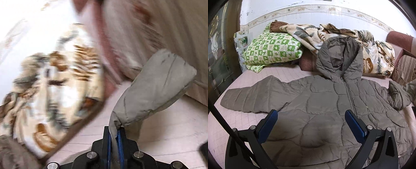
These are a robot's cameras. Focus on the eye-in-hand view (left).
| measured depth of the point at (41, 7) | 59 cm |
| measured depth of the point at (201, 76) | 18 cm |
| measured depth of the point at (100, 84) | 43 cm |
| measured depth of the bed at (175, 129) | 23 cm |
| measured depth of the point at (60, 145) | 44 cm |
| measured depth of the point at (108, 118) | 41 cm |
